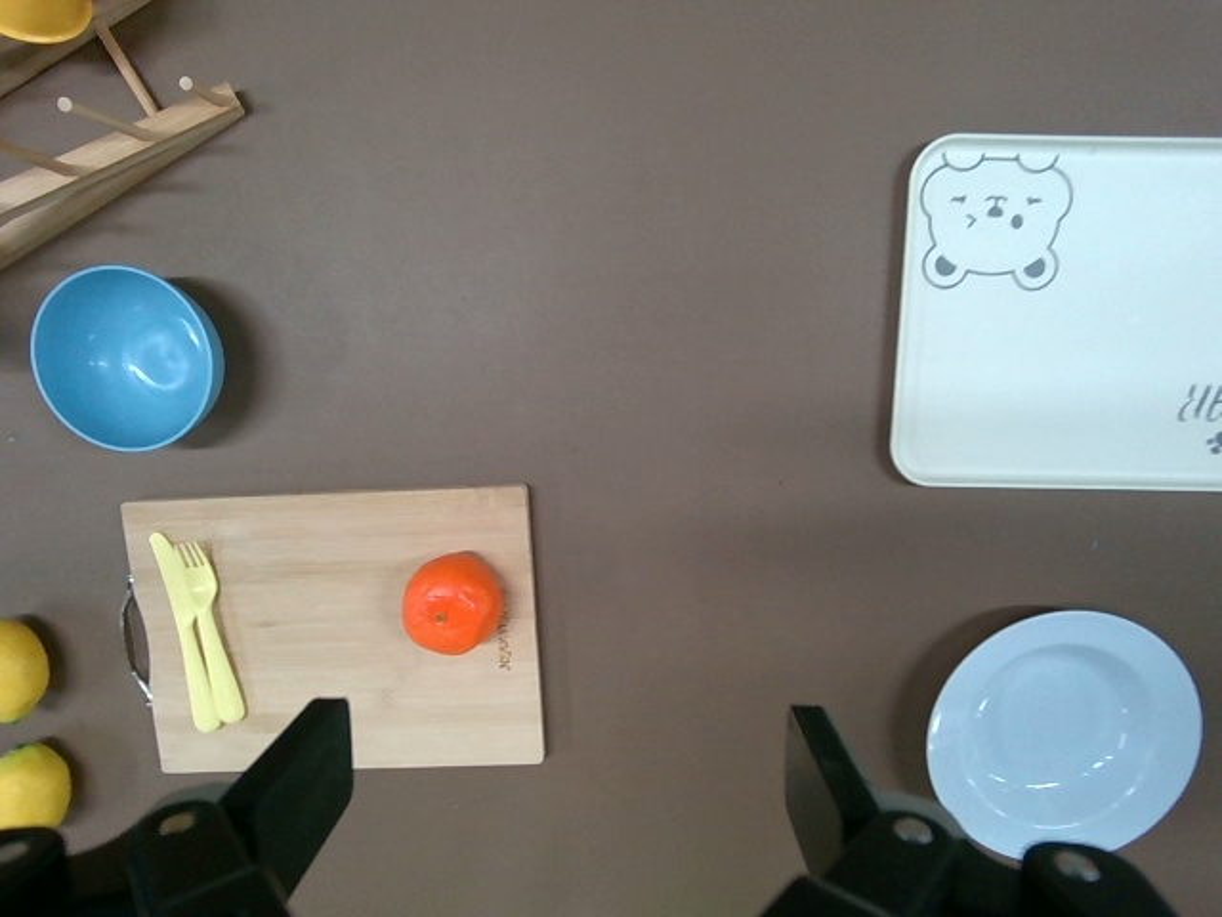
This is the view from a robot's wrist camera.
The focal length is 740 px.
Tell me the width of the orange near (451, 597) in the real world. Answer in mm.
73 mm
